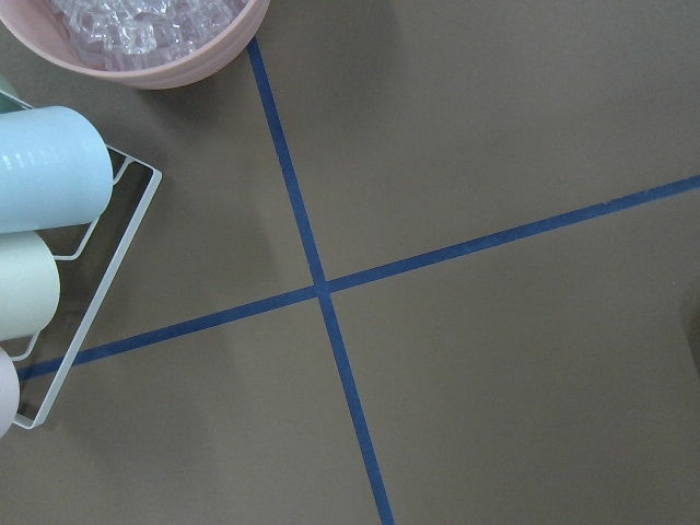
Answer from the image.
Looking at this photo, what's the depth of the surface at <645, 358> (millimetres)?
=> 398 millimetres
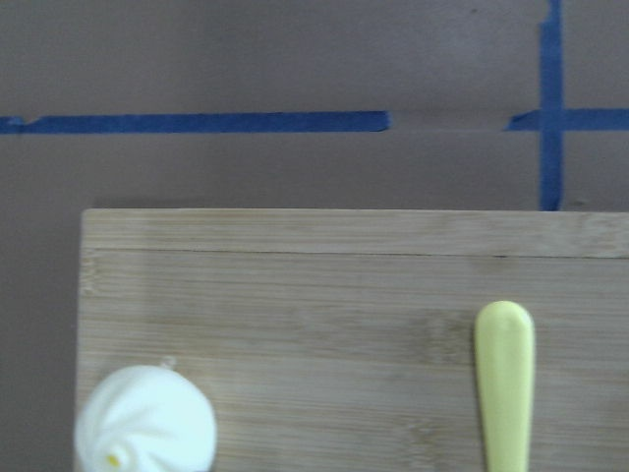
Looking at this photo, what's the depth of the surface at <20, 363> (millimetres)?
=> 238 millimetres
